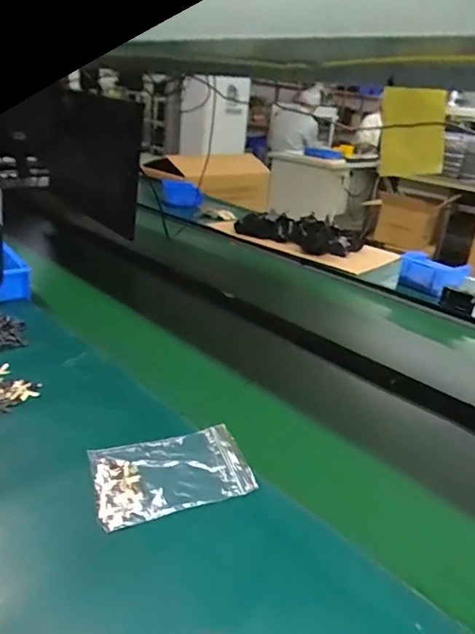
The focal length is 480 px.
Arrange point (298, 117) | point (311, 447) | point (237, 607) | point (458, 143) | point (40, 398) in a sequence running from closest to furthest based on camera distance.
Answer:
point (237, 607) < point (40, 398) < point (311, 447) < point (458, 143) < point (298, 117)

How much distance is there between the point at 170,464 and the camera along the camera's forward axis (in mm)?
497

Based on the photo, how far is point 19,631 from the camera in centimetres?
35.0

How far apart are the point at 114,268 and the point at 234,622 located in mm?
717

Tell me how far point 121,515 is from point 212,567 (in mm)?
96

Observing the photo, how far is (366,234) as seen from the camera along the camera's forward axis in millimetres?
2432

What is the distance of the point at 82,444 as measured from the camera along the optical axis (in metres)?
0.502

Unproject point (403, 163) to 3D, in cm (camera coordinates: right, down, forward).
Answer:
(29.3, -27.0, 85.2)

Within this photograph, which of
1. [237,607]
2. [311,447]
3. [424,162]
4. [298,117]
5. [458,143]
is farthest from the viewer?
[298,117]

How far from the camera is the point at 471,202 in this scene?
241.0 cm

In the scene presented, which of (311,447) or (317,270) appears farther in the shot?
(317,270)

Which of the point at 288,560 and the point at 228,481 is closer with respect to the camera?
the point at 288,560

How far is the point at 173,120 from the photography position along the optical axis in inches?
65.77

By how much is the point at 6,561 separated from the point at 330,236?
89.0 cm

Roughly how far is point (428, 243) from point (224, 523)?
2.225 m

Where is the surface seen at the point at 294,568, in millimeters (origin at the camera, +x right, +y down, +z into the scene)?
(47, 206, 395)

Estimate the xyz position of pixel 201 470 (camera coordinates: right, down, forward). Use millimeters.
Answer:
(-36, 155, 487)

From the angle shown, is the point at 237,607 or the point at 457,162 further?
the point at 457,162

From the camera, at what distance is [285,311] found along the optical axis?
1229mm

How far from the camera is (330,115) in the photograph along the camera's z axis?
8.117ft

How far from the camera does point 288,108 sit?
2.192m

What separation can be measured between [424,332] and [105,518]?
33.41 inches

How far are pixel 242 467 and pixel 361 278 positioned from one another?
685 mm
